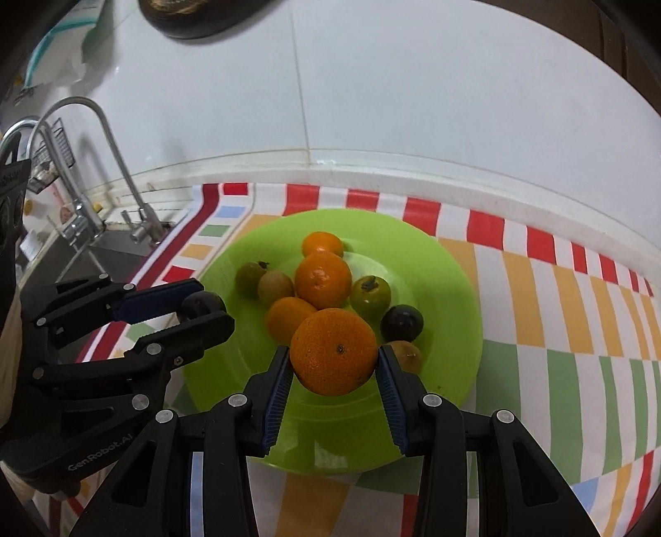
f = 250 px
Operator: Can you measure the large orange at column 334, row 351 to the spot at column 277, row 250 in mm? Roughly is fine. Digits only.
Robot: 140
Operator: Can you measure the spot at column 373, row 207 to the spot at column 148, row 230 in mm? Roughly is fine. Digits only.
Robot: 299
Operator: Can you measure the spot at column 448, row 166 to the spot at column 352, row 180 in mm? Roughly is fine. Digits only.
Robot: 105
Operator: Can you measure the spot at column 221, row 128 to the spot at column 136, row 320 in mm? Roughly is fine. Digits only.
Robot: 260
